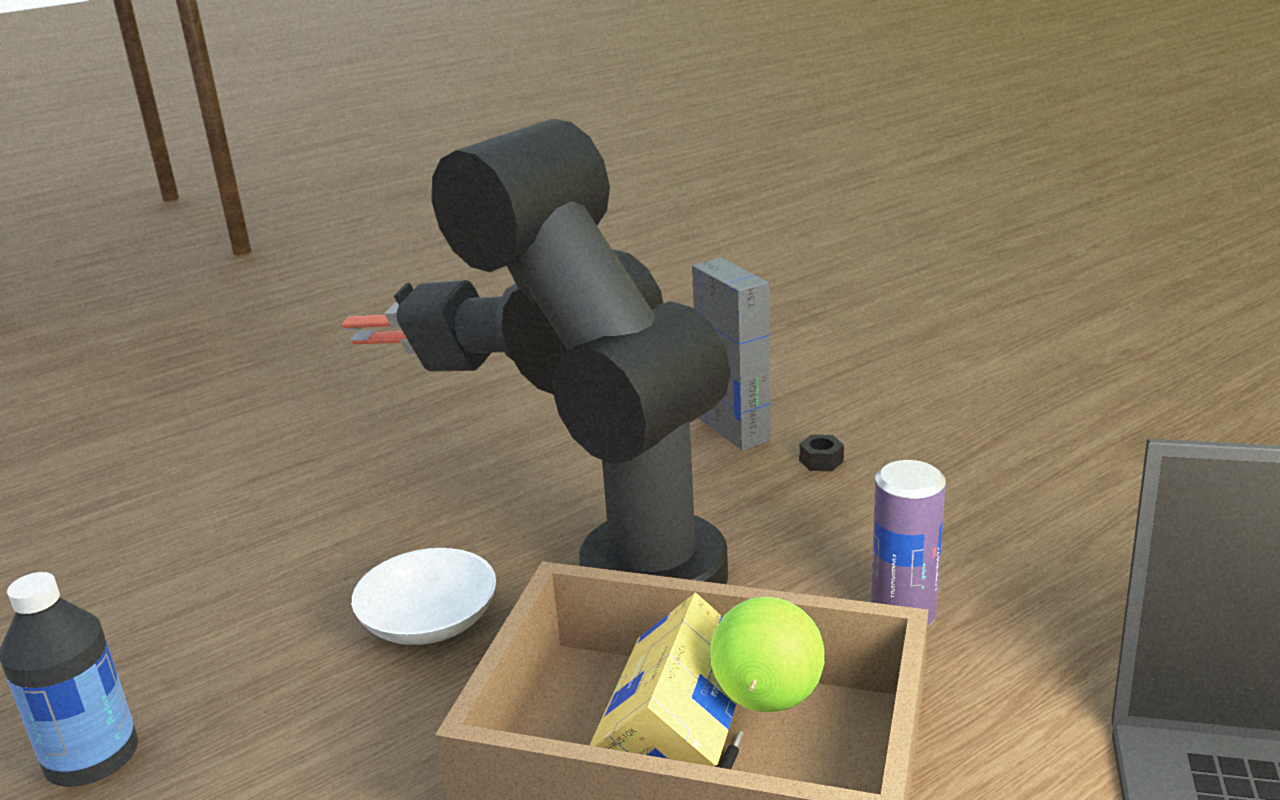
farther from camera (the nut at (821, 452) vs the box at (670, 692)): nut
more distant: the bowl at (424, 595) or the spot at pixel (1269, 154): spot at pixel (1269, 154)
viewer distance to the can at (908, 535) (cm): 92
range to the spot at pixel (1266, 357) (cm): 136
the spot at pixel (1094, 127) distance from lens (cm): 223
range to the spot at pixel (816, 190) (cm): 199
the spot at pixel (757, 646) distance from viewpoint (cm): 79
the spot at pixel (443, 36) z distance from camera (cm): 345
